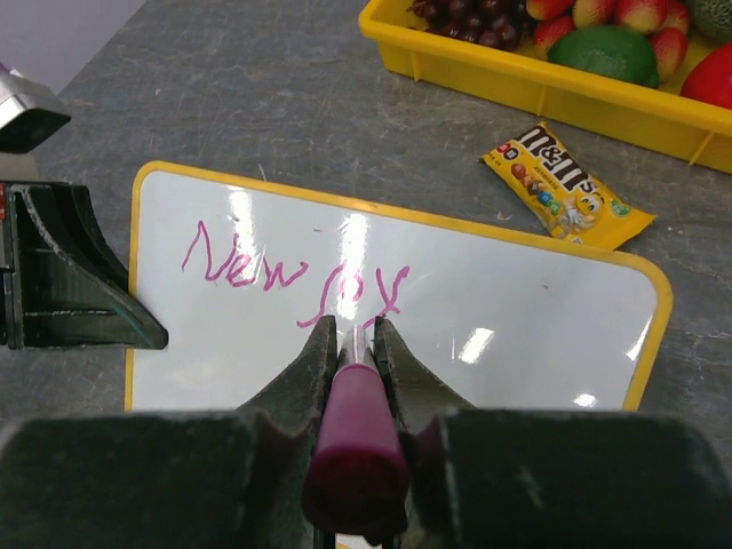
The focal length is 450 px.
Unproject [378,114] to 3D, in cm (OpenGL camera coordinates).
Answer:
(1.4, 16.0, -44.5)

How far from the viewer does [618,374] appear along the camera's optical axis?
0.657 ft

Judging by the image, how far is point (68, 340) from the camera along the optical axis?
0.283 meters

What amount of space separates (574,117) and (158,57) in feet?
1.646

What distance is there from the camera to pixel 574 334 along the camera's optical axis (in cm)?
20.5

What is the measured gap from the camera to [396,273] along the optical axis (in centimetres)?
23.0

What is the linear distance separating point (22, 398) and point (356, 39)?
49.0cm

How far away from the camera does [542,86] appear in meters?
0.363

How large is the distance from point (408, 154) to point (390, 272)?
218mm

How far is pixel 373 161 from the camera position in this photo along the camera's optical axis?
1.385 ft

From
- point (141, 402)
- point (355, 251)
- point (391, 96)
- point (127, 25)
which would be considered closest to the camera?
point (355, 251)

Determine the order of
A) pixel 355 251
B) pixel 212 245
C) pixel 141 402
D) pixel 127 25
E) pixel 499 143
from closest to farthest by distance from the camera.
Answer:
pixel 355 251 → pixel 212 245 → pixel 141 402 → pixel 499 143 → pixel 127 25

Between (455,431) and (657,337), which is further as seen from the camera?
(657,337)

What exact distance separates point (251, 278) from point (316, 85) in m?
0.303

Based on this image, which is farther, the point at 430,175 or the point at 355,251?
the point at 430,175

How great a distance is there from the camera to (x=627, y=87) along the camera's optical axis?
1.055 ft

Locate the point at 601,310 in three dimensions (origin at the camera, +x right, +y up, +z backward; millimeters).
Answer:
(107, -16, -201)

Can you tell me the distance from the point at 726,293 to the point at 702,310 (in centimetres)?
2.1

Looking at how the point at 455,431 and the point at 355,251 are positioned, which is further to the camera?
the point at 355,251

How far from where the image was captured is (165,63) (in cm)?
55.8

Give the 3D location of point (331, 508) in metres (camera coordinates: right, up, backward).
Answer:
(-0.005, -0.034, -0.065)

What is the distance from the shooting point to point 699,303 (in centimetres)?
31.0
